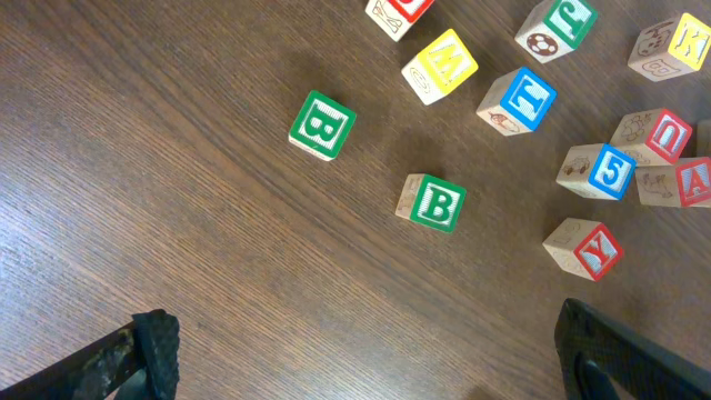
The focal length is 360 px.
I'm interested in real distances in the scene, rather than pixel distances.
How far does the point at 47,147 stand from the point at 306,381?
21.5 centimetres

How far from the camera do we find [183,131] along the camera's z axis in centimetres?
22.1

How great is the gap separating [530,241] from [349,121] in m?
0.164

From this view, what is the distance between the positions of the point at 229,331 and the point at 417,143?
17.5 cm

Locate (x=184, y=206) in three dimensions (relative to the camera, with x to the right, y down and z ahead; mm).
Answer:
(-107, 3, 223)

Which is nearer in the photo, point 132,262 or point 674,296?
point 132,262

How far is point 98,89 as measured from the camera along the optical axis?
0.211m

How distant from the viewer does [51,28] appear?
205 mm

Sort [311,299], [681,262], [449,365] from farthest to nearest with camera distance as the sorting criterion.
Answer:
[681,262] → [449,365] → [311,299]

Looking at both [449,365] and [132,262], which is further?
[449,365]

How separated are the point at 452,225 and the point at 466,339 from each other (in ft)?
0.320

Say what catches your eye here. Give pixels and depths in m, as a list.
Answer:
- blue cube [519, 100]: 0.225 m
- yellow cube [441, 65]: 0.216 m

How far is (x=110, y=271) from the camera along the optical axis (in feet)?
0.714

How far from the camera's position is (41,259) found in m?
0.210

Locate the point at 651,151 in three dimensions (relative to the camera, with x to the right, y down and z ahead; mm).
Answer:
(204, -34, 247)

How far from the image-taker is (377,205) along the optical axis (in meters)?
0.245

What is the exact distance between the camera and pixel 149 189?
219mm

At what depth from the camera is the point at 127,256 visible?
0.219 m
